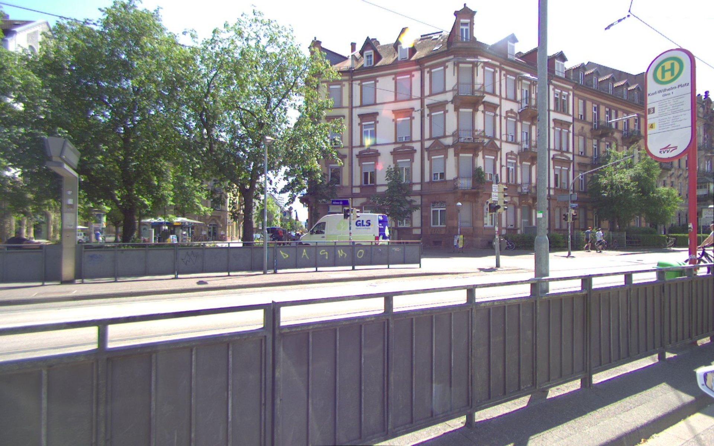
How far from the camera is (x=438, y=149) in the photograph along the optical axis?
1215 inches

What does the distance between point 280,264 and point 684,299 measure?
9.86 metres

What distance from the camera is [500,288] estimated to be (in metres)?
9.22

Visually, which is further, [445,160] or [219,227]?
[219,227]

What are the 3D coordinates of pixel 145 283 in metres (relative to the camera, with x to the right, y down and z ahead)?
(-5.05, 1.30, 8.61)

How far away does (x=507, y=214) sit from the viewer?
3267 cm

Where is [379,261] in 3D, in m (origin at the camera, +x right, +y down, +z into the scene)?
(0.74, 1.27, 13.64)

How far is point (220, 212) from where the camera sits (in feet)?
212

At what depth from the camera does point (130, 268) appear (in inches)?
387

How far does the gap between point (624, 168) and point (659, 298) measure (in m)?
36.8

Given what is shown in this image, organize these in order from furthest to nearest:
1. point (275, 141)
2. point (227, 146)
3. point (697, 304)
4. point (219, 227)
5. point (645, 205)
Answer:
1. point (219, 227)
2. point (645, 205)
3. point (227, 146)
4. point (275, 141)
5. point (697, 304)

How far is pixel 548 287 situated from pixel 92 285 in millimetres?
10938

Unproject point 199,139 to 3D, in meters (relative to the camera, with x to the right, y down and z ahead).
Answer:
(-8.11, -4.18, 18.47)

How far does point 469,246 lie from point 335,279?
2054cm

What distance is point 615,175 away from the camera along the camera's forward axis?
1300 inches

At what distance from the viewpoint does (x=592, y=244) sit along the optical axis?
2849 cm

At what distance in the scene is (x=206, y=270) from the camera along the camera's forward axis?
10684 mm

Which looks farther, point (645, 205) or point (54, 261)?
point (645, 205)

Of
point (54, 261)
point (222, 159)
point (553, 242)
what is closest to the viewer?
point (54, 261)

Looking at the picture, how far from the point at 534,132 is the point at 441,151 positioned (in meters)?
28.5

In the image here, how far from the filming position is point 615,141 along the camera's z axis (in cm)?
4163

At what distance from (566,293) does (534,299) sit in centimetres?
124

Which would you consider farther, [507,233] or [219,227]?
[219,227]
